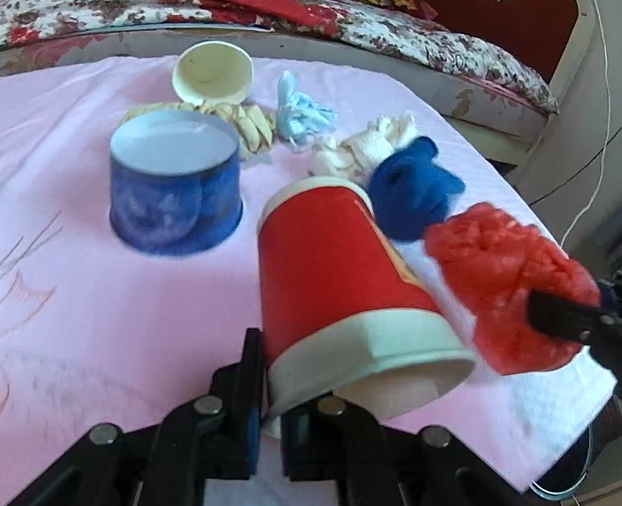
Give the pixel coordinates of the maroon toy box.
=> I don't see a maroon toy box.
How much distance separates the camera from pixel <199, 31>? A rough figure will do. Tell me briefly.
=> It's 413 mm away.
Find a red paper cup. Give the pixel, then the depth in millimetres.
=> <336, 284>, 89 mm
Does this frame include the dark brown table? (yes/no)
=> no
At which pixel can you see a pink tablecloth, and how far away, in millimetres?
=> <3, 236>, 142 mm
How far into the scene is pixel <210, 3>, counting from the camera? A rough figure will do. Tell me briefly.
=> Looks like 400 mm.
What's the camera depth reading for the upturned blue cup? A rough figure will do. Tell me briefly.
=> Roughly 142 mm from the viewpoint.
